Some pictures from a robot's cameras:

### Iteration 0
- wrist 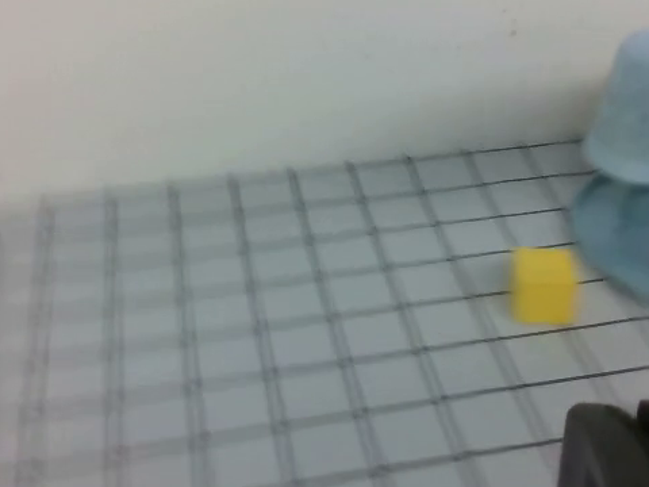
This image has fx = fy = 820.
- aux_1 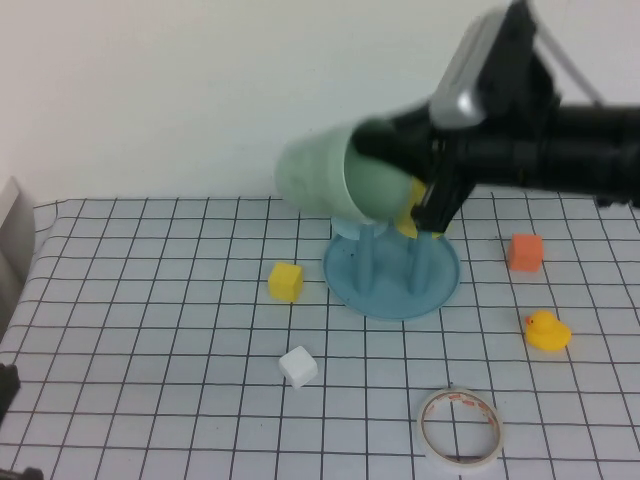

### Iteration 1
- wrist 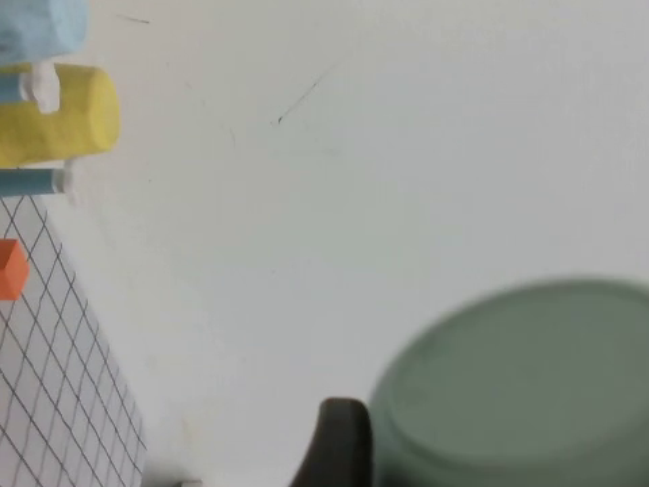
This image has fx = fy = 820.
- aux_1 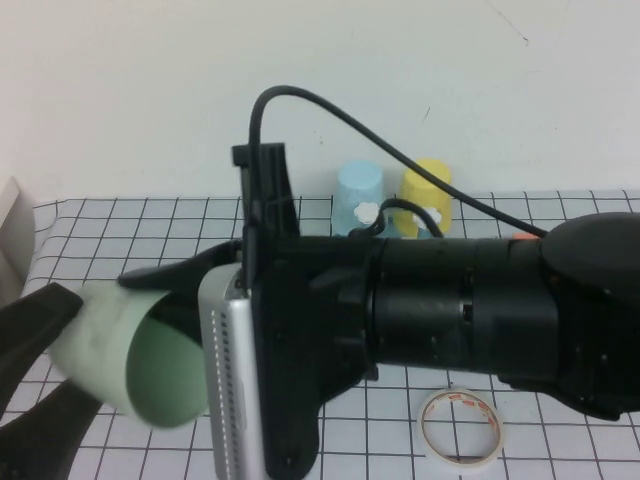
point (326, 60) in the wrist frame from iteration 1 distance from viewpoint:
27.0 inches
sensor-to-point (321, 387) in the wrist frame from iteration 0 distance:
21.8 inches

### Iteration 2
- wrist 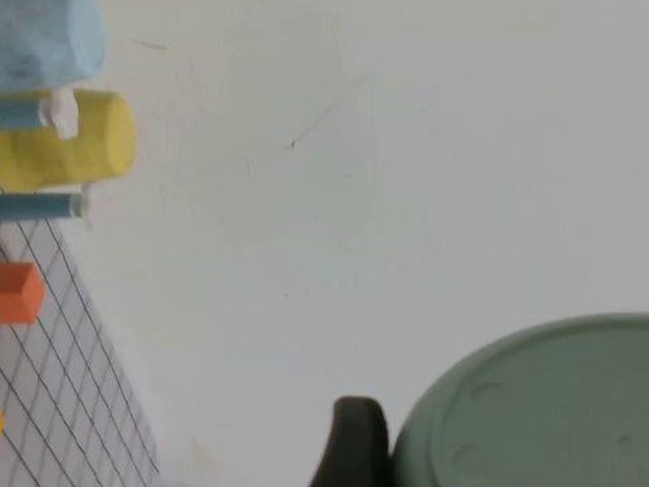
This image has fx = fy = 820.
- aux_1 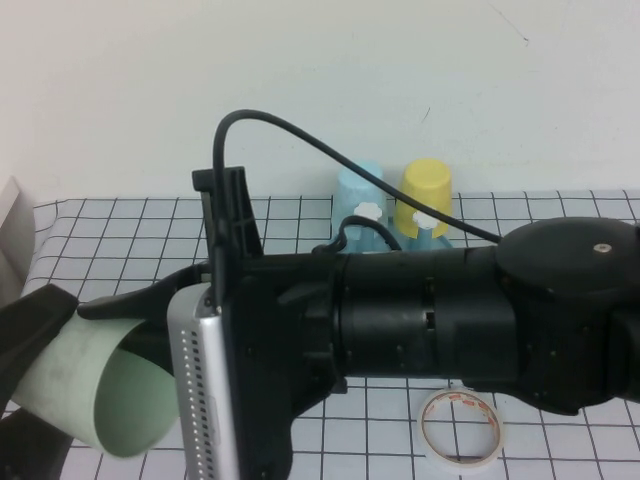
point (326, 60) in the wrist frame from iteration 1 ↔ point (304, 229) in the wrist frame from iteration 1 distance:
7.5 inches
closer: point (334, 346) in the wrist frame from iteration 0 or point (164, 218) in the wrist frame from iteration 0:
Point (334, 346) in the wrist frame from iteration 0
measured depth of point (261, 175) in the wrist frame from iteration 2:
30.1 inches
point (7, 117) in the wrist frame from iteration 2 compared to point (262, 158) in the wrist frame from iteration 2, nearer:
Point (7, 117) in the wrist frame from iteration 2
